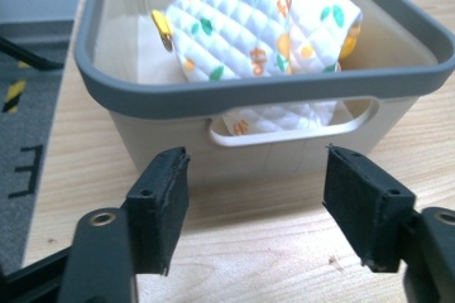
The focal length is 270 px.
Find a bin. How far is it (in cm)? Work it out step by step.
Pixel: (153, 126)
Opposite edges: (89, 92), (430, 92)
Apparent size = 430 − 89 = 341 px
Actual size ≈ 16.1 cm
Depth = focal length × actual size ÷ apparent size = 270 × 16.1 ÷ 341 = 12.7 cm
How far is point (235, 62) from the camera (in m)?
0.151
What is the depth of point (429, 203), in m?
0.186
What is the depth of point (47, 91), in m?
1.082
